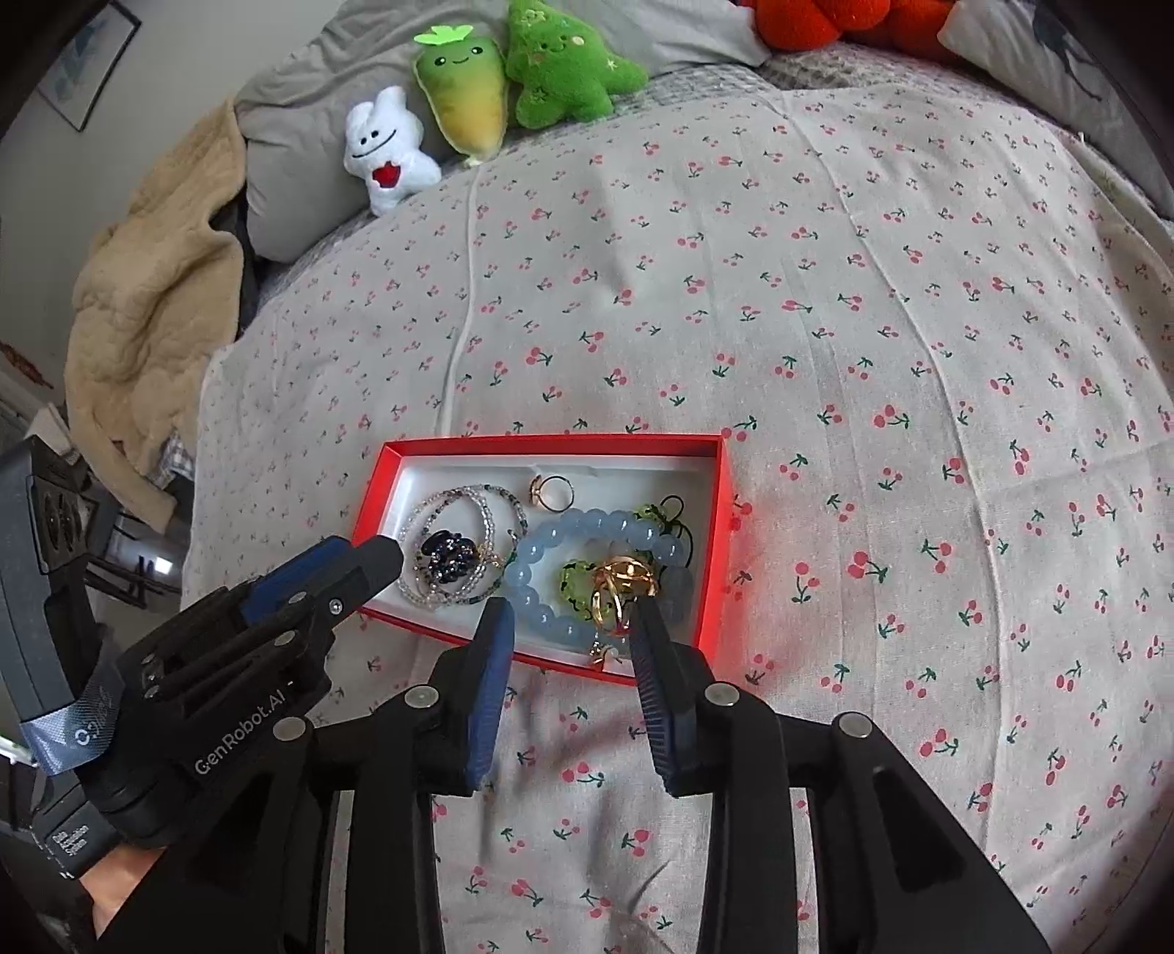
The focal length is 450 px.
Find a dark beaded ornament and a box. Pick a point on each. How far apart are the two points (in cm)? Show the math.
Dark beaded ornament: pixel (446, 558), depth ≈ 20.0 cm
Box: pixel (617, 472), depth ≈ 19.0 cm
Difference across the image ≈ 8.6 cm
Depth difference = 20.0 - 19.0 = 1.0 cm
Total distance = √(difference across the image² + depth difference²) = √(8.6² + 1.0²) = 8.7 cm
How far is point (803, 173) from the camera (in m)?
0.24
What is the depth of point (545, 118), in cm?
41.4
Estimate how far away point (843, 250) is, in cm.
22.5
